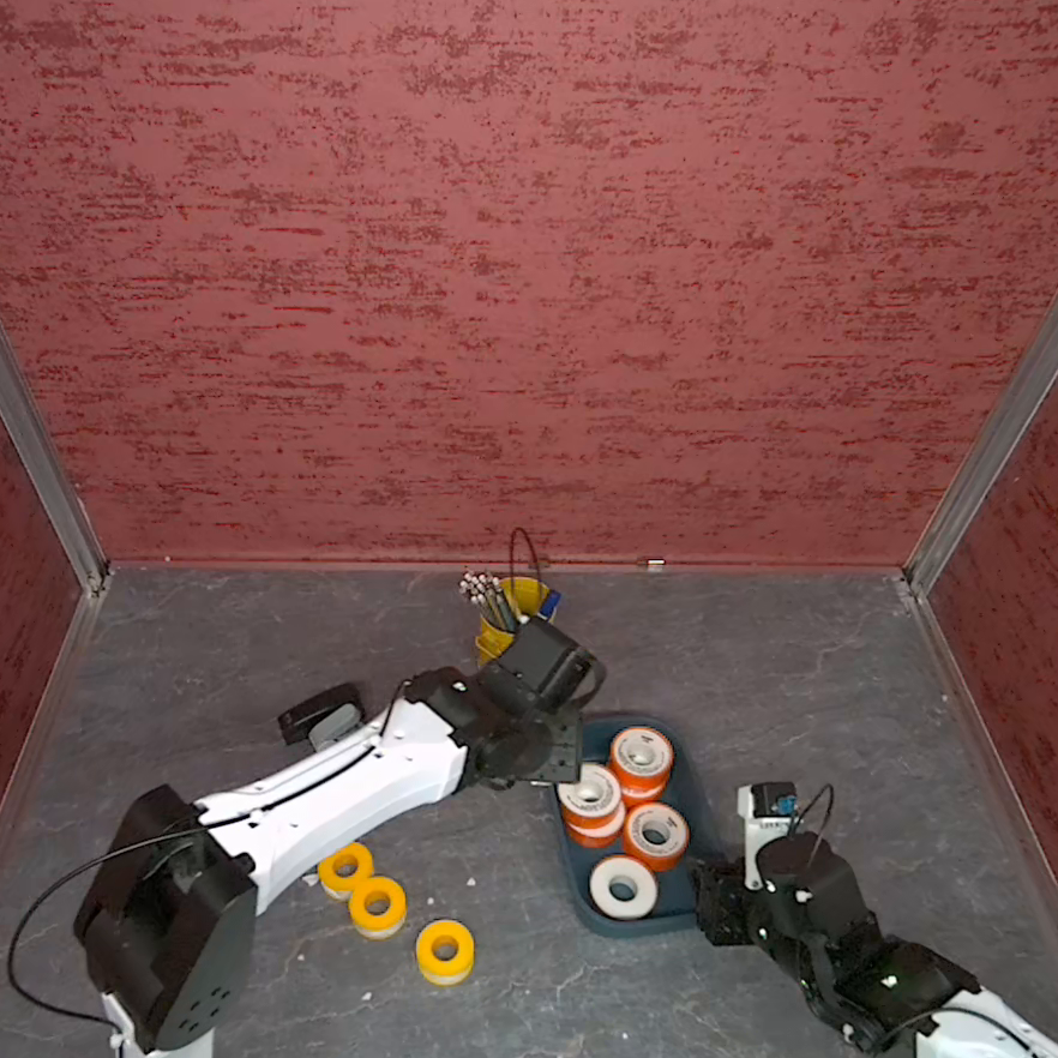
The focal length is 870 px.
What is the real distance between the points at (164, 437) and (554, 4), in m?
0.651
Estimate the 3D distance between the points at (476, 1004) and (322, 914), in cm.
18.6
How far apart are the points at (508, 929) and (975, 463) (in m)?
0.823
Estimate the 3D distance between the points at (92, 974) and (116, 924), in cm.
5.6
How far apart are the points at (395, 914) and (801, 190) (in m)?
0.838
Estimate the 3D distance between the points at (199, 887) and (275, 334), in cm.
71.6
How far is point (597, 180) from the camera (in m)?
0.853
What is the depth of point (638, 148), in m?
0.830
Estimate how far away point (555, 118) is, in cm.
81.0
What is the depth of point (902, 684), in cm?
112.3
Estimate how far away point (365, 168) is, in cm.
84.3
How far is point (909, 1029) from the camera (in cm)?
57.2
